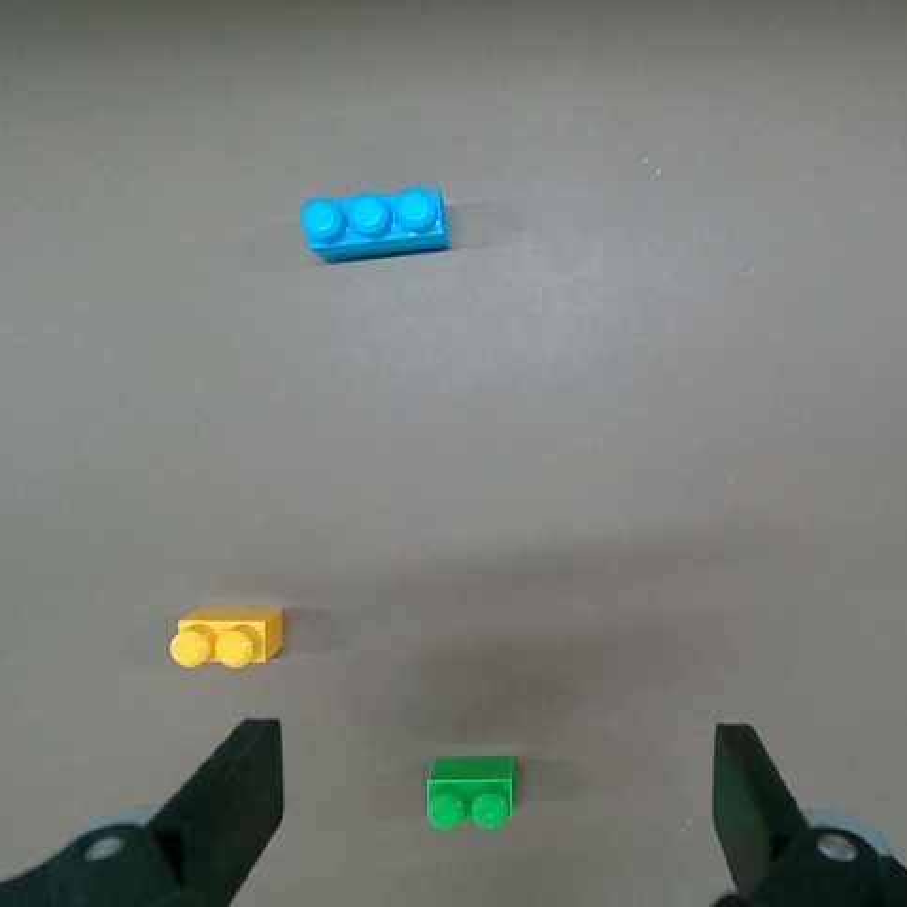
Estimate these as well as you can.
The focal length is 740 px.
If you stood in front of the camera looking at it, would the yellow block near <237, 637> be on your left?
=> no
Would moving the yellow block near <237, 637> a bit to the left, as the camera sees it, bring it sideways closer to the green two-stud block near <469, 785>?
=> no
